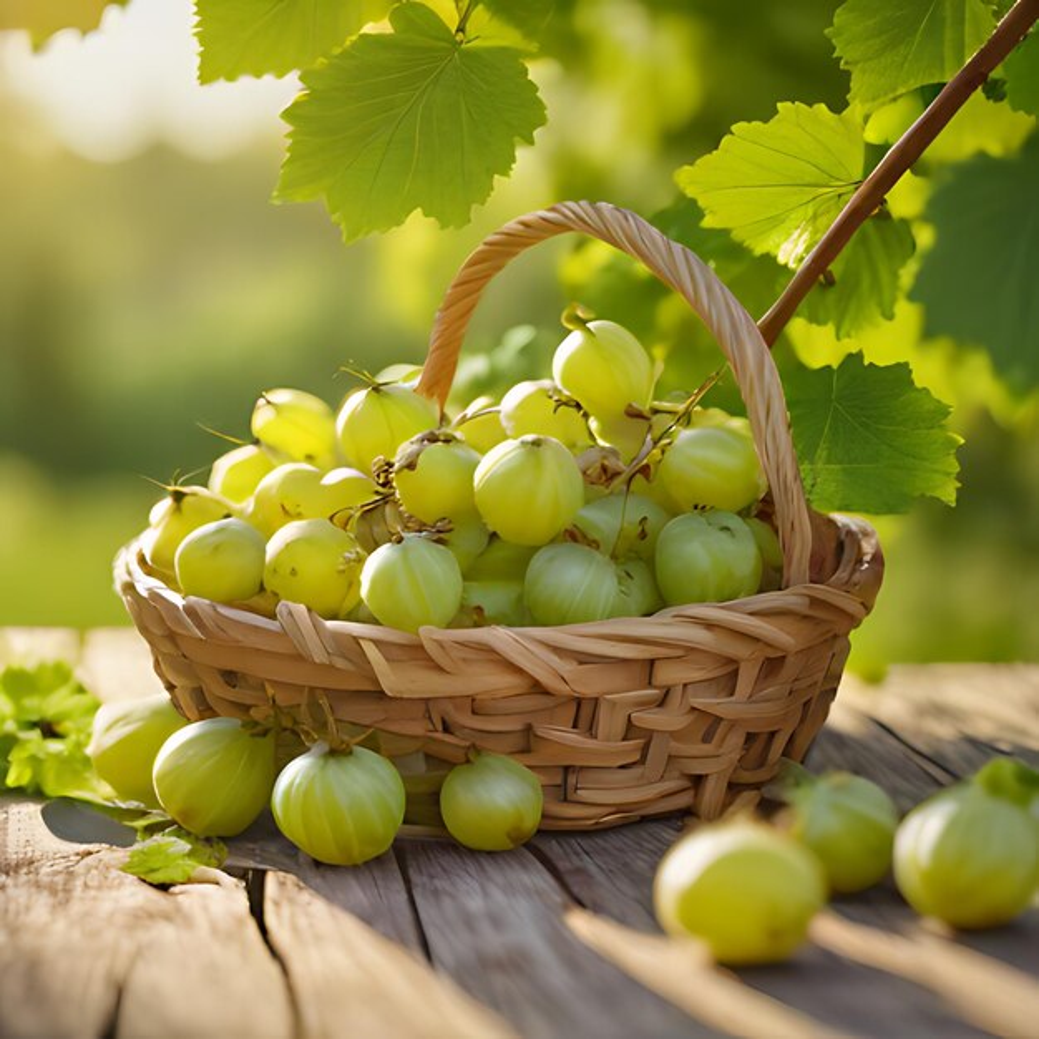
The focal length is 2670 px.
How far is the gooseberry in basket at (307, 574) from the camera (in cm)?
52.9
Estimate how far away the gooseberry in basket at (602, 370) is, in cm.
55.4
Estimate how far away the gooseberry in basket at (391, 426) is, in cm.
56.9
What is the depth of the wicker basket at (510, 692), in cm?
52.0
